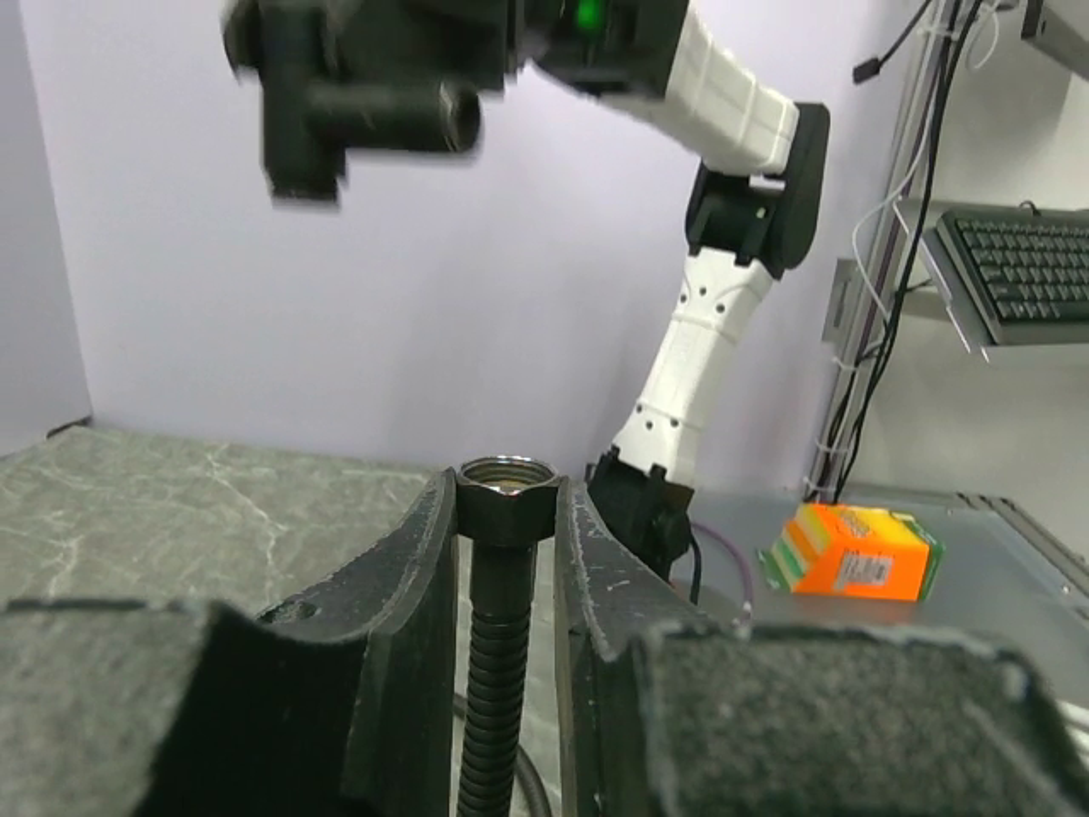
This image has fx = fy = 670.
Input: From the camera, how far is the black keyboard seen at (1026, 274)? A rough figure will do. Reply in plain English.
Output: Close to 64 cm.
